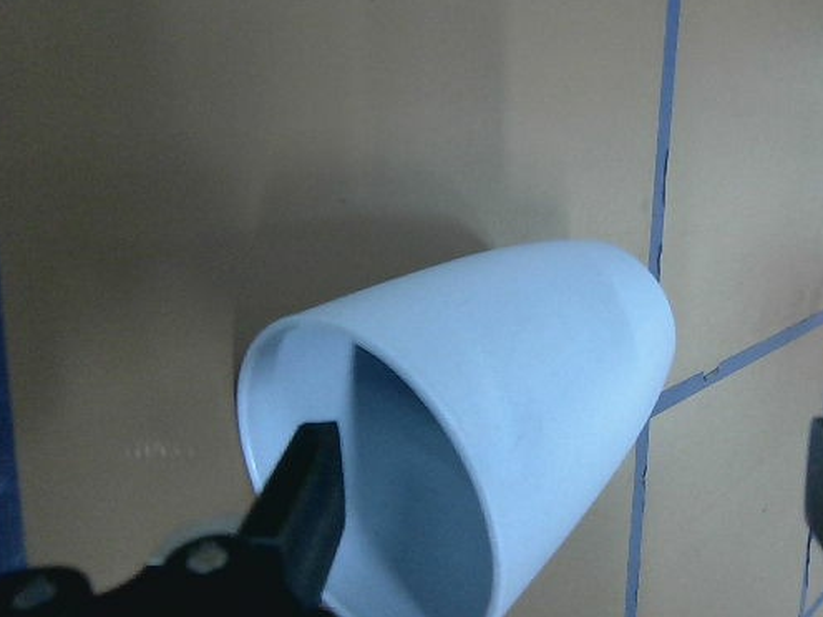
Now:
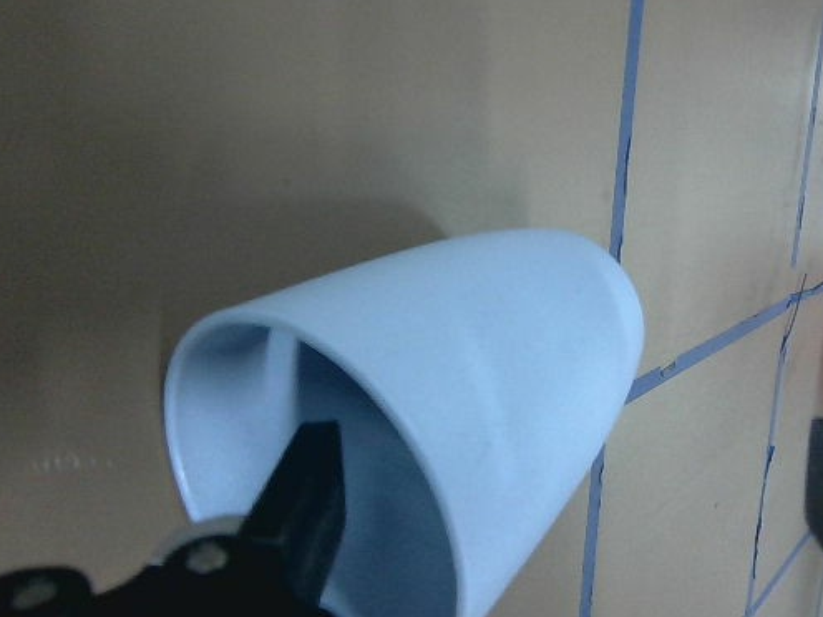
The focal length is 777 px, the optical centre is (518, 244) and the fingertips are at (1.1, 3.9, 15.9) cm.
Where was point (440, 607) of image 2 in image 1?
[480, 584]
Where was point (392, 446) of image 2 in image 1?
[437, 440]
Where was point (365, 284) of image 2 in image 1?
[412, 295]
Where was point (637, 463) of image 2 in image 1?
[681, 466]
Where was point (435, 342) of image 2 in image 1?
[474, 347]
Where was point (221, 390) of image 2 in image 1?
[288, 389]
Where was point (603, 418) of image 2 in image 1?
[631, 417]
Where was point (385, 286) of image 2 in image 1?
[430, 296]
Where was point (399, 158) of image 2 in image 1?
[442, 175]
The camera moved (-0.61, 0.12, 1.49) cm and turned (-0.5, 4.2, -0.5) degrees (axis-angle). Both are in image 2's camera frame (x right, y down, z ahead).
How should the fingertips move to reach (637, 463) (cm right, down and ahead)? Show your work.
In image 1: (681, 466)
Lens distortion: small
With the camera's turn undone = (681, 466) rotated by (0.5, -4.2, 0.5) degrees = (620, 457)
Parallax in x = 620 - 637 = -17 px
Pixels from centre = 620 - 518 = 102 px
Depth = (focal length * move right - pixels from centre * move ahead) / parallax = (777 * (-0.61) - 102 * 1.49) / (-17) = (-473.97 - 151.98) / (-17) = -625.95 / (-17) = 36.8 cm
Right of the camera = (x - centre x) * depth / focal length = (637 - 518) * 36.8 / 777 = 5.6 cm
Down from the camera = (y - centre y) * depth / focal length = (463 - 244) * 36.8 / 777 = 10.4 cm
From the fingertips = (right, down, depth) - fingertips = (5.6, 10.4, 36.8) - (1.1, 3.9, 15.9) = (4.5, 6.5, 20.9) cm
Between the fingers? no
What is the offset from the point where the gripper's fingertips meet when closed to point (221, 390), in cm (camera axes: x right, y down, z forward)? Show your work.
In image 1: (288, 389)
Lens distortion: small
With the camera's turn undone = (288, 389) rotated by (0.5, -4.2, 0.5) degrees = (224, 383)
Parallax in y = 383 - 390 = -7 px, too small to triangulate
Depth by eye: about 17.0 cm
Right of the camera = (x - centre x) * depth / focal length = (221 - 518) * 17.0 / 777 = -6.5 cm
Down from the camera = (y - centre y) * depth / focal length = (390 - 244) * 17.0 / 777 = 3.2 cm
From the fingertips = (right, down, depth) - fingertips = (-6.5, 3.2, 17.0) - (1.1, 3.9, 15.9) = (-7.6, -0.7, 1.1) cm
Between the fingers? no
